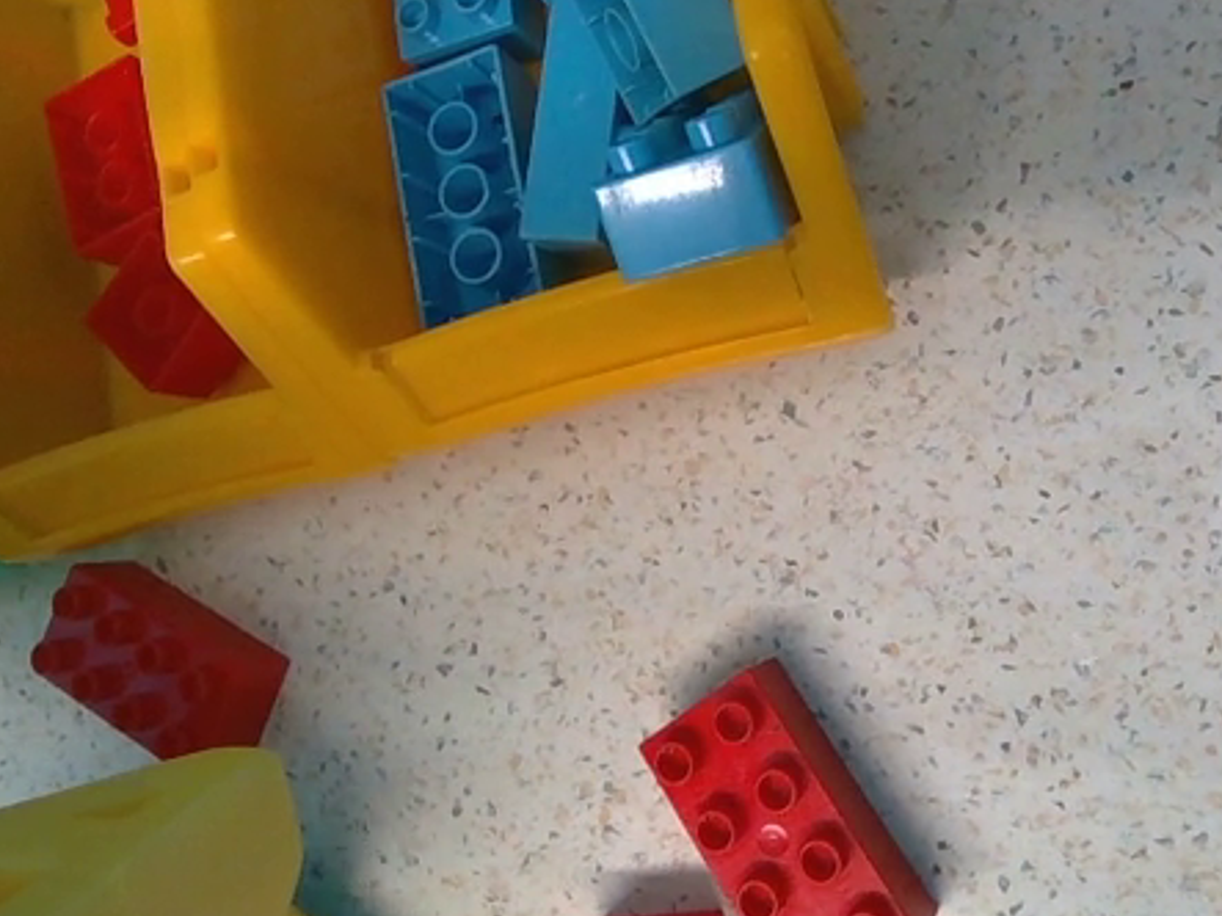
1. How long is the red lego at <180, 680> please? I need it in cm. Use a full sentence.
Judging from the image, the red lego at <180, 680> is about 6.5 centimetres long.
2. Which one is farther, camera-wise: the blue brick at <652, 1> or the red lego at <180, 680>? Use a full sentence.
Of the two, the blue brick at <652, 1> and the red lego at <180, 680>, the farther is the red lego.
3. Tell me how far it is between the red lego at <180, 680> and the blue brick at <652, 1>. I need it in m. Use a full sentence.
The actual distance between the red lego at <180, 680> and the blue brick at <652, 1> is close to 0.205 metres.
